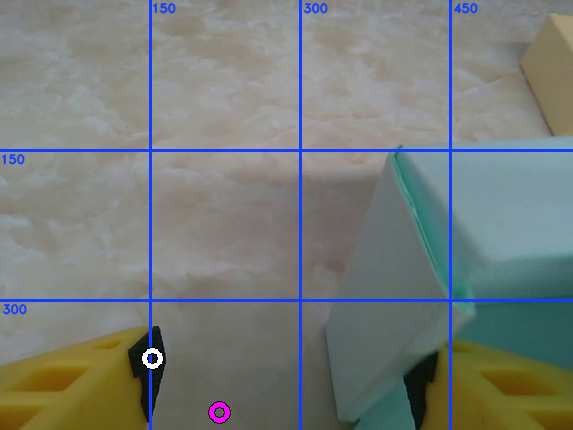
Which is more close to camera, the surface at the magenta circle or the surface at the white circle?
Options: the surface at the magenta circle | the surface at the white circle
the surface at the white circle
